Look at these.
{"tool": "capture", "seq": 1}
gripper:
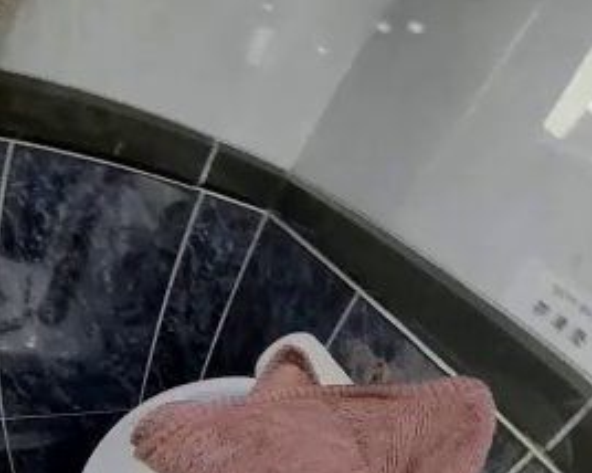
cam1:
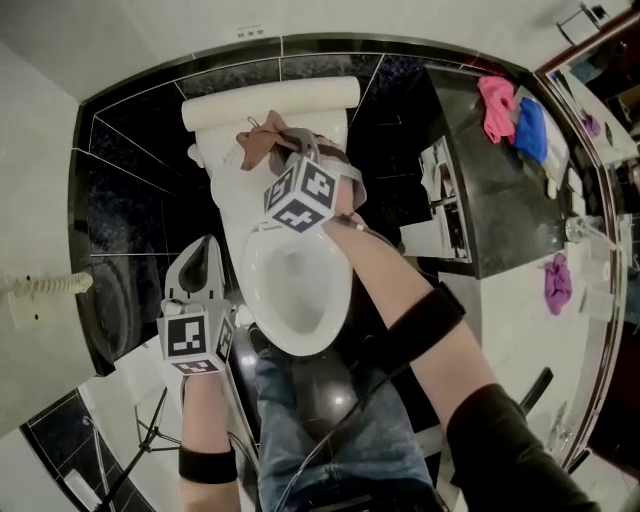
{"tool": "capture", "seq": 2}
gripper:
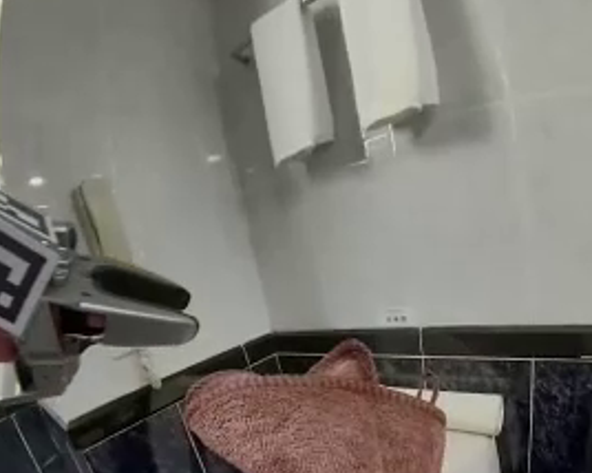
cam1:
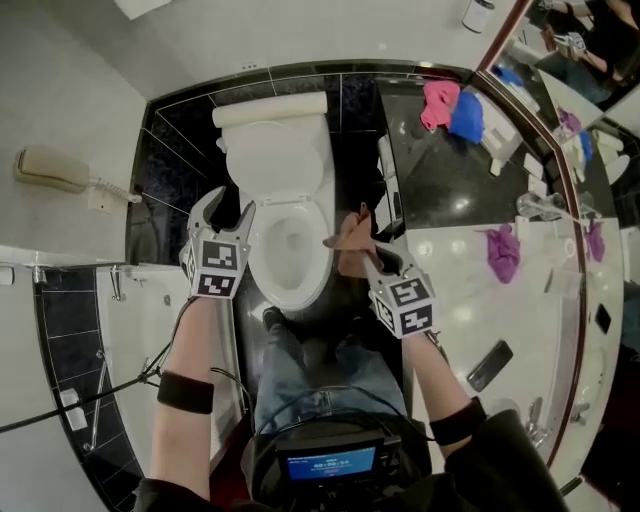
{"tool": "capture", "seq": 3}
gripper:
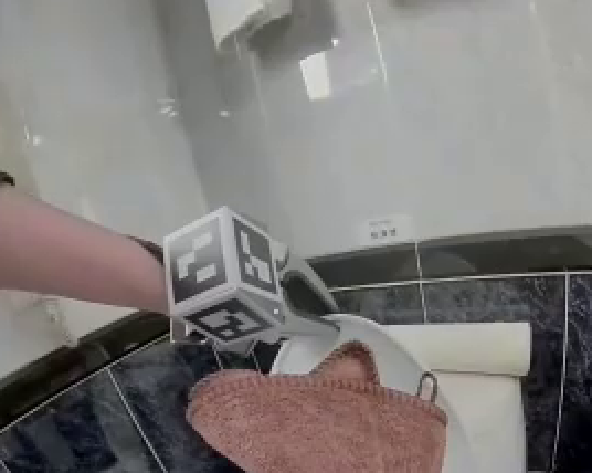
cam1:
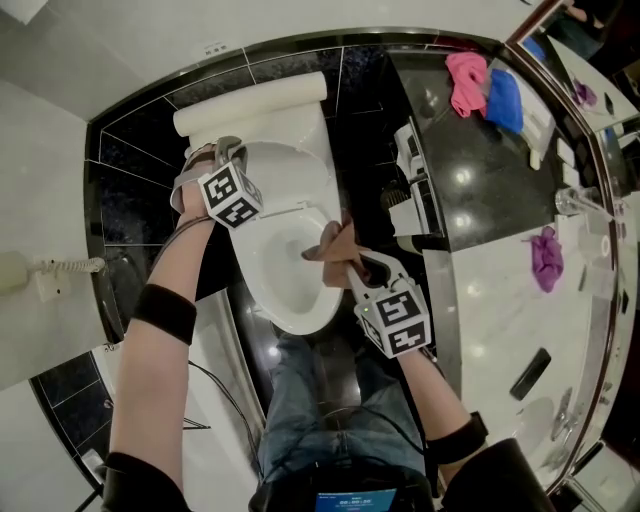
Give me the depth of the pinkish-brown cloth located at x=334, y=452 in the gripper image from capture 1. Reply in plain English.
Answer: It's roughly 9.1 cm from the lens.
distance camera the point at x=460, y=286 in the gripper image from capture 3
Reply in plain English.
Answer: 48.8 cm.
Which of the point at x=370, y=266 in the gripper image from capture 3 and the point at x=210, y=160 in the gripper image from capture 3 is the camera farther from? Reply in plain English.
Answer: My answer is the point at x=210, y=160 in the gripper image from capture 3.
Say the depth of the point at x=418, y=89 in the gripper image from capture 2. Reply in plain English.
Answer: Looks like 53.2 cm.
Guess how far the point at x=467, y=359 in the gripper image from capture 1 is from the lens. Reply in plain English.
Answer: Roughly 23.2 cm.
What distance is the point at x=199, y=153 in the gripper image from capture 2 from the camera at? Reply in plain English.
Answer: The depth is 89.7 cm.
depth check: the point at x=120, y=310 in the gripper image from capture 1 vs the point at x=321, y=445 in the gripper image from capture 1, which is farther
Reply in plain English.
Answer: The point at x=120, y=310 in the gripper image from capture 1 is deeper.
